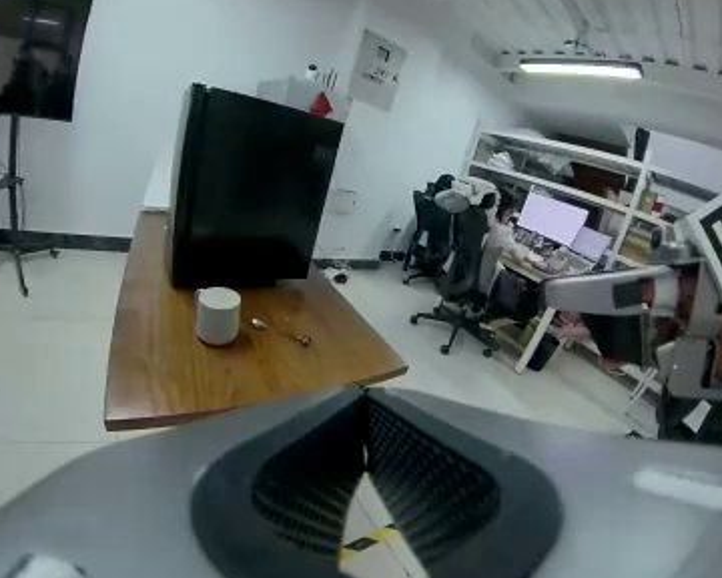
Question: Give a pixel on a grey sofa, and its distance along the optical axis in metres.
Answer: There isn't a grey sofa in this view.

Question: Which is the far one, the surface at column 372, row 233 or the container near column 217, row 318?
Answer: I think the surface at column 372, row 233.

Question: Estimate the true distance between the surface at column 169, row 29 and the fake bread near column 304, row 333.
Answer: I'd need a view that shows the fake bread, and this one doesn't.

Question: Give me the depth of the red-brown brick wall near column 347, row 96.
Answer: I can't answer that: there isn't a red-brown brick wall in the photo.

